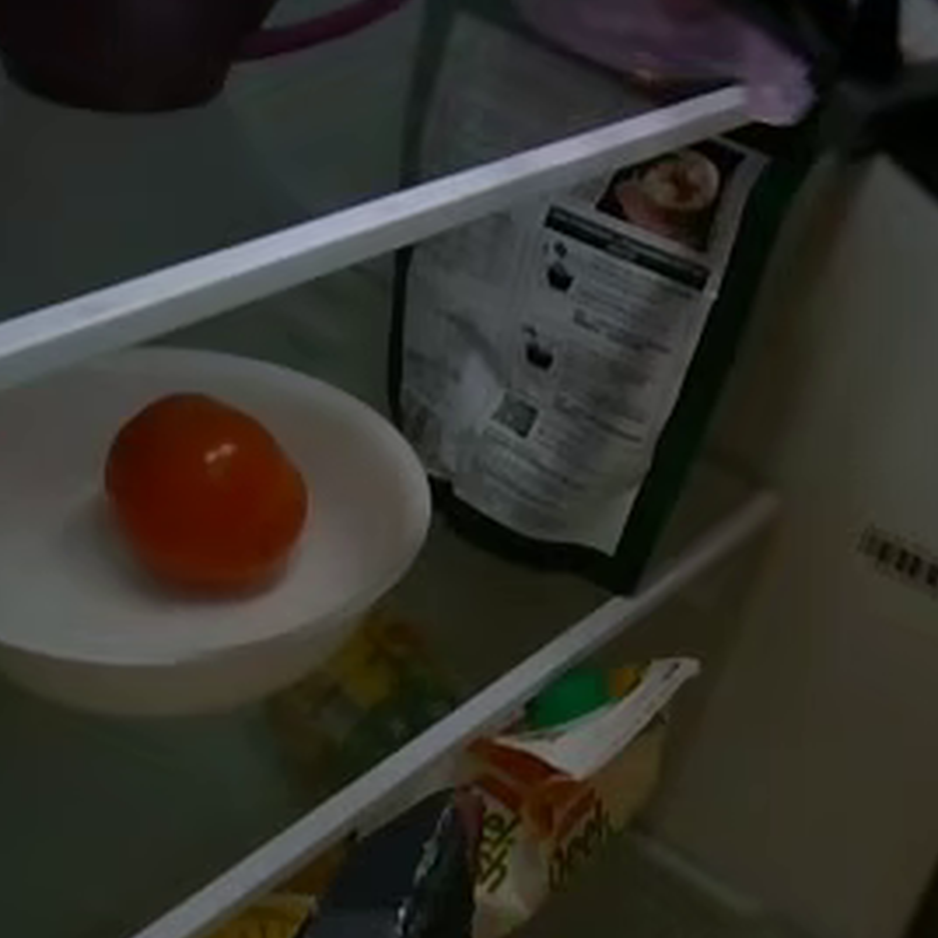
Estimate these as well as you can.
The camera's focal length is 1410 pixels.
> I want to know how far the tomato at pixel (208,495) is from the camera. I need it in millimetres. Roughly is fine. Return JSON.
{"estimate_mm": 432}
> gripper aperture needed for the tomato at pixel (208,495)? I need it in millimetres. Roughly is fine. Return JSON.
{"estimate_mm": 63}
